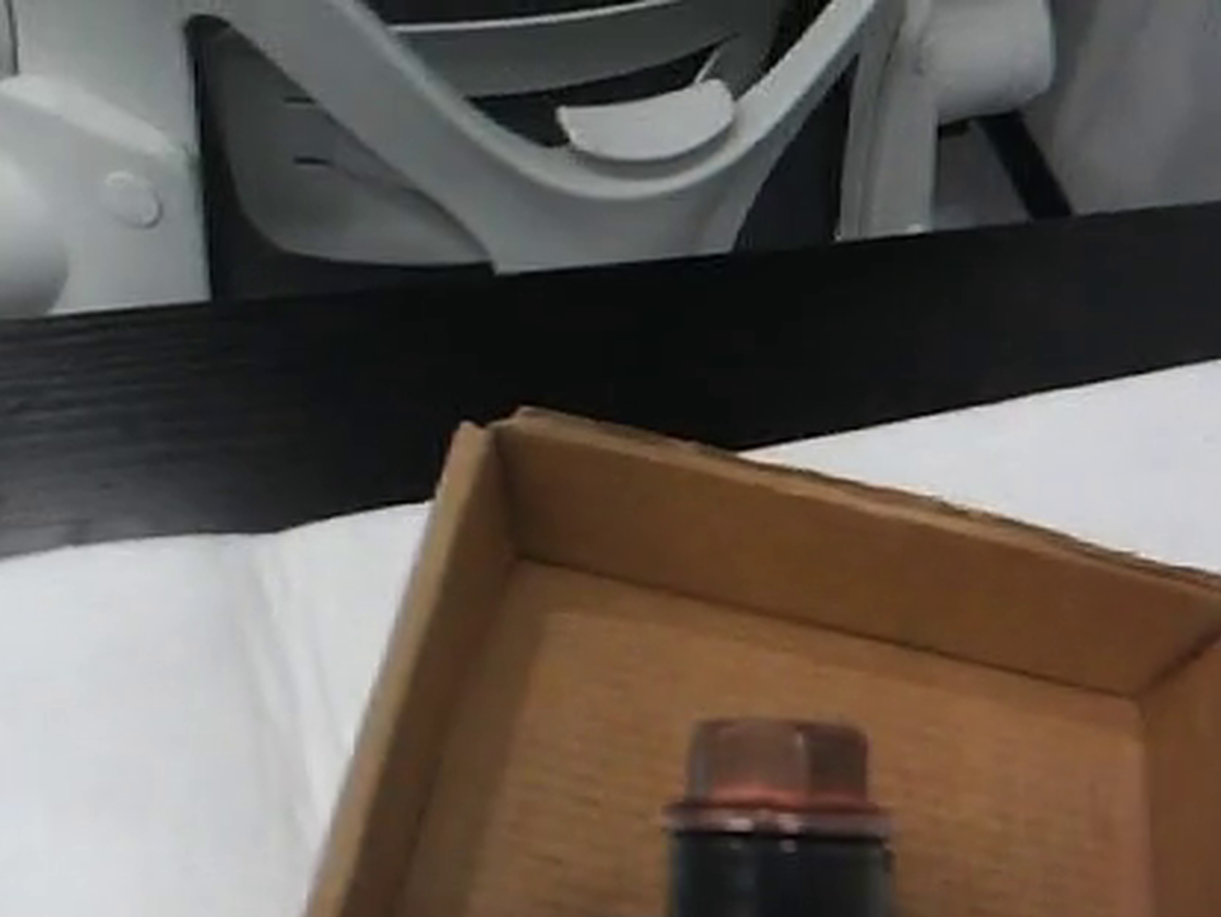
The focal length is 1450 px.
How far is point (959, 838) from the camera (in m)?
0.274
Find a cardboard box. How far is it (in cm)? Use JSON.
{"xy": [1072, 706], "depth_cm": 29.3}
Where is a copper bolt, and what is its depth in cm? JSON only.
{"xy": [765, 773], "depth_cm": 11.3}
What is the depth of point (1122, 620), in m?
0.280
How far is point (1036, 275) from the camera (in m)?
0.354
